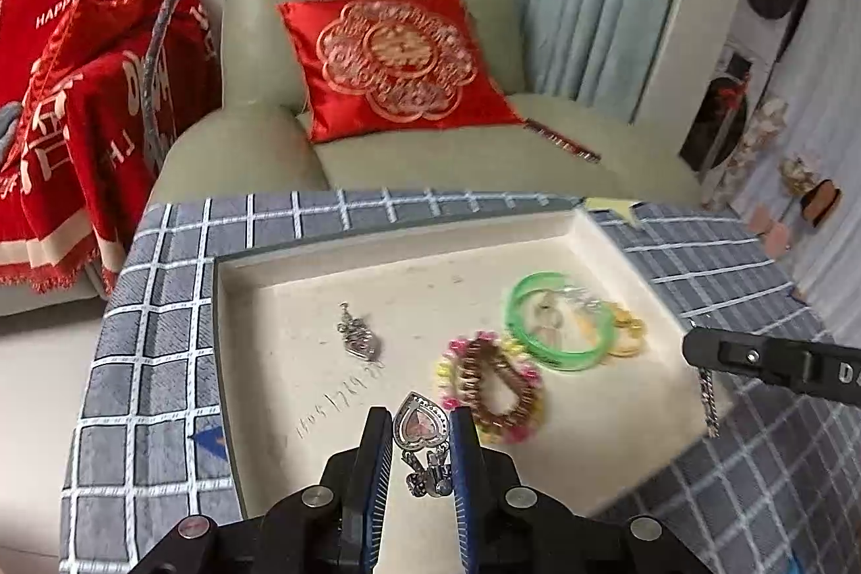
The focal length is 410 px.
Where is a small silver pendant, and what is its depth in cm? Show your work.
Position in the image: (360, 334)
Opposite edges: (340, 317), (377, 362)
Apparent span = √((377 - 340)² + (362 - 317)²) = 58 px
True span ≈ 3.5 cm
Depth = focal length × true span / apparent span = 410 × 3.5 / 58 = 24.7 cm
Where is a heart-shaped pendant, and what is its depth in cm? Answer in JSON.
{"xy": [421, 426], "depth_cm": 12.7}
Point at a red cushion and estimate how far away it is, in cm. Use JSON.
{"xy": [398, 62], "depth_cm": 64.9}
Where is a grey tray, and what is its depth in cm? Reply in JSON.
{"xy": [609, 250], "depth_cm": 30.3}
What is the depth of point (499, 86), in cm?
91.5
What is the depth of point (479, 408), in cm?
20.3
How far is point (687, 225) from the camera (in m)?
0.414
